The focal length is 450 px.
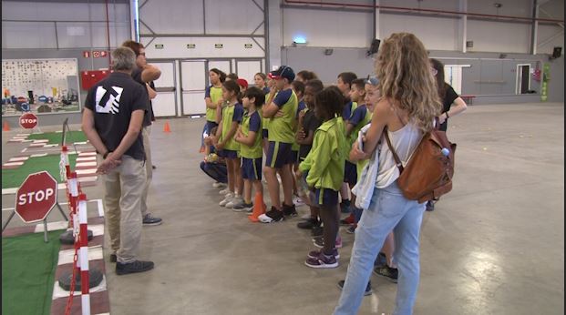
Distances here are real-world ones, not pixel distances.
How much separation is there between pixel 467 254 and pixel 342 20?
16397 millimetres

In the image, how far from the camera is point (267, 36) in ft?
57.2

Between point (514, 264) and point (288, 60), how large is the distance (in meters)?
15.3

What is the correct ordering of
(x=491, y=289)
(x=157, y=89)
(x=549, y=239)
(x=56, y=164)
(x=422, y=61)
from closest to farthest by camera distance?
(x=422, y=61), (x=491, y=289), (x=549, y=239), (x=56, y=164), (x=157, y=89)

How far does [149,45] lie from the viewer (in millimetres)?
16234

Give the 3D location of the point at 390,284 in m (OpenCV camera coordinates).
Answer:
(0.77, 0.91, 3.25)

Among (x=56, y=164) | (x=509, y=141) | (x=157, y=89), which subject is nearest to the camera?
(x=56, y=164)

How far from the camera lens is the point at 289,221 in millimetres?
4672

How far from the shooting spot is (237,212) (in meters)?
5.01

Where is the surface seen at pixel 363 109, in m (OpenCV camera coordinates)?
(0.67, -0.40, 3.79)

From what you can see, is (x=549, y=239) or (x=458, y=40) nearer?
(x=549, y=239)

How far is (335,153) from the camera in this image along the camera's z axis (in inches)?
133

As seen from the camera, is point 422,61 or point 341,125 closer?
point 422,61

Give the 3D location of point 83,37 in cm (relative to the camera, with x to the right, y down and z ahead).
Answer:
(-677, -406, 1535)

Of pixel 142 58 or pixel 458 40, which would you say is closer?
pixel 142 58

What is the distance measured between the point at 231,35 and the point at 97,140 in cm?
1455

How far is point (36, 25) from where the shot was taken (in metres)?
14.8

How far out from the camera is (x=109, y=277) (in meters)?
3.41

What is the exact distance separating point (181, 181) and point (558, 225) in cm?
467

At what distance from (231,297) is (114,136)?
1.42 meters

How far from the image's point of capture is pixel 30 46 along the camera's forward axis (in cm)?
1485

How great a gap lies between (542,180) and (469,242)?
2.96 meters

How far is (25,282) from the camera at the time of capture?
10.8ft
